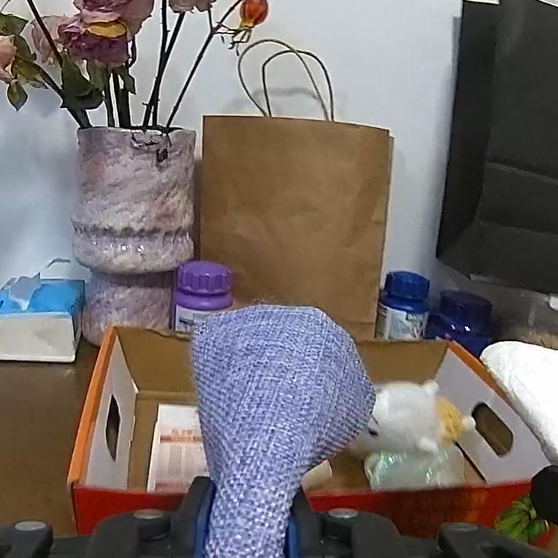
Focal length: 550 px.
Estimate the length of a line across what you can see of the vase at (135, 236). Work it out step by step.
Physical size ≈ 12.5 cm
Edge pixels: (73, 235), (191, 237)
Size in pixels = √((191 − 73)² + (237 − 235)²) = 118 px
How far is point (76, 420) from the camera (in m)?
0.453
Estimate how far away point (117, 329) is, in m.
0.464
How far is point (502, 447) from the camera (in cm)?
40.5
